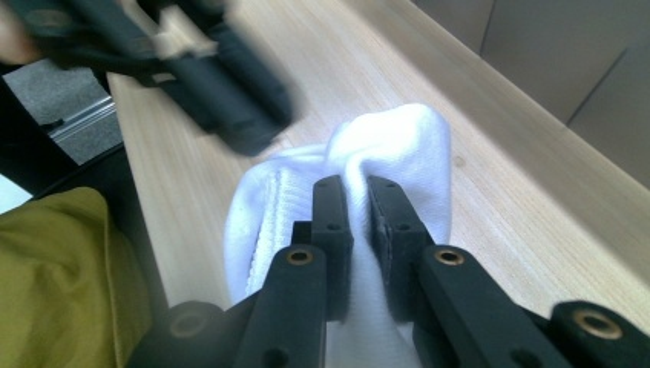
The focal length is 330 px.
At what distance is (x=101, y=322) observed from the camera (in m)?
0.197

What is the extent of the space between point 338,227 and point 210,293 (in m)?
0.103

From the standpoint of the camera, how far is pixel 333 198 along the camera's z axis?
8.9 cm

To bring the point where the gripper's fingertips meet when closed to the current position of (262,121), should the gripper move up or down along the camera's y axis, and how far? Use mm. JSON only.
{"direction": "up", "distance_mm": 28}

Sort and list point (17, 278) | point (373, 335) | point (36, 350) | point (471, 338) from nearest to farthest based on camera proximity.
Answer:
point (471, 338) < point (373, 335) < point (36, 350) < point (17, 278)

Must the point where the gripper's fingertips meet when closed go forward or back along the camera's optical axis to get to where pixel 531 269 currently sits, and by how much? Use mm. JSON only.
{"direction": "forward", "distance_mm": 22}

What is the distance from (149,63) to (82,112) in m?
1.376

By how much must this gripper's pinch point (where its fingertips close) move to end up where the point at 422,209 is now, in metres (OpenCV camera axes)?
(0.025, 0.002, 0.002)

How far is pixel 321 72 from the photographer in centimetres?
20.2

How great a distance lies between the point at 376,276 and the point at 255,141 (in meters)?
0.059

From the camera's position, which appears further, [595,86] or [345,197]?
[595,86]

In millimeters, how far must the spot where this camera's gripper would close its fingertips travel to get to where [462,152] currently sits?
80

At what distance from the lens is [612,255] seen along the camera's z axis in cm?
13.1

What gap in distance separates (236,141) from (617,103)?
0.145 m

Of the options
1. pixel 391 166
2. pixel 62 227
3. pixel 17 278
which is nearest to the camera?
pixel 391 166

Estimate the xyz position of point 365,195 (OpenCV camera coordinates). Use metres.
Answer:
(0.012, 0.003, 0.094)

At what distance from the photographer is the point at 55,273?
21.6 centimetres

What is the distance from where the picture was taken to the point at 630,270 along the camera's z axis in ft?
0.420

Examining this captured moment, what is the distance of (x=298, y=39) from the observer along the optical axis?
0.220 meters

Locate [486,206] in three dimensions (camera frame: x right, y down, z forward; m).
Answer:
(0.073, 0.010, 0.149)

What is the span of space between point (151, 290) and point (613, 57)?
0.900 feet

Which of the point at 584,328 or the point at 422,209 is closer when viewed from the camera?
the point at 584,328

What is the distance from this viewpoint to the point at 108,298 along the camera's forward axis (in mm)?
205

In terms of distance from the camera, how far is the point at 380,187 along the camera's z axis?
0.093 metres

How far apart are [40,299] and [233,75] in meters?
0.201

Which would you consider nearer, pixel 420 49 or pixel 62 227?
pixel 420 49

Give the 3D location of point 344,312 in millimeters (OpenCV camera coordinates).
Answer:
(5, 31, 81)
